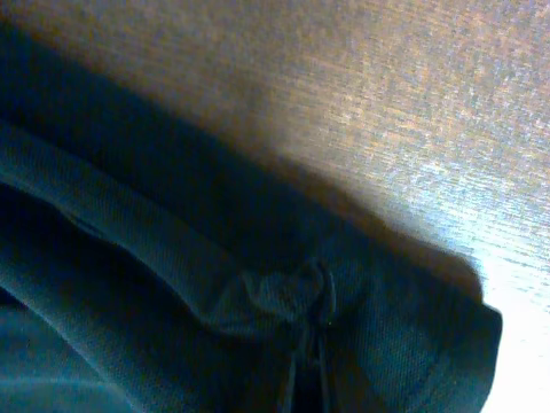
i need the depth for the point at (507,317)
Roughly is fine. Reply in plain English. Maybe 14 cm.
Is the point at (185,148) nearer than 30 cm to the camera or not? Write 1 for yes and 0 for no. 1
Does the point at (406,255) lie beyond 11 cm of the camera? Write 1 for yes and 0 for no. 1
